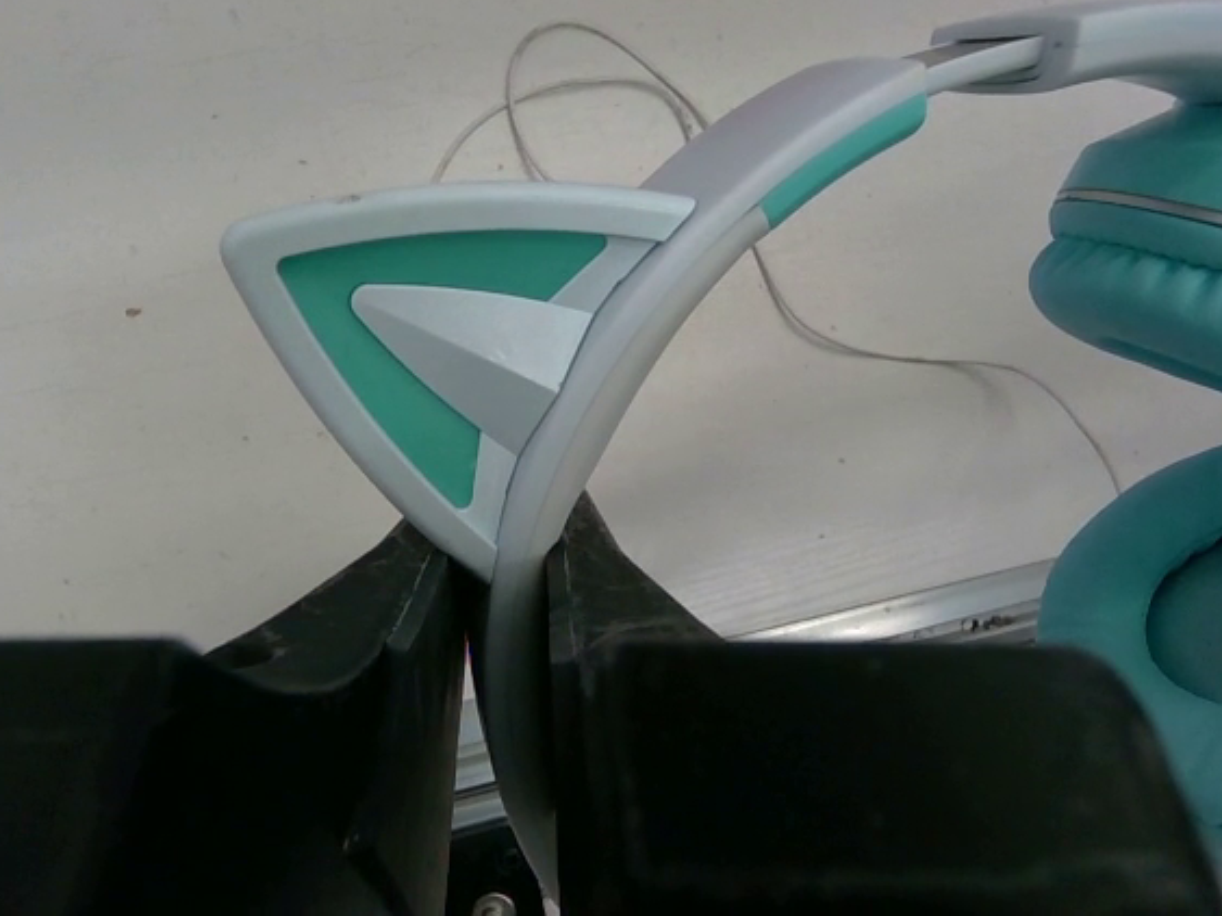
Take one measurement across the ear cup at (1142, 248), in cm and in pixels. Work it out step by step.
Real size ~ 3.5 cm
Opposite edges: (1142, 124), (1142, 361)
Size in pixels = 361 - 124 = 237 px
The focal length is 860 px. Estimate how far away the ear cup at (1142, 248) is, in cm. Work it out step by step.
Distance from the camera = focal length * real size / size in pixels = 860 * 3.5 / 237 = 12.7 cm
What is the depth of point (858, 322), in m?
0.423
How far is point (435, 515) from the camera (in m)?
0.103
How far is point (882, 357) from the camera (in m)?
0.422
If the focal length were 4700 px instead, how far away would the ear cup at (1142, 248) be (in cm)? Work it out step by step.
Distance from the camera = focal length * real size / size in pixels = 4700 * 3.5 / 237 = 69.4 cm
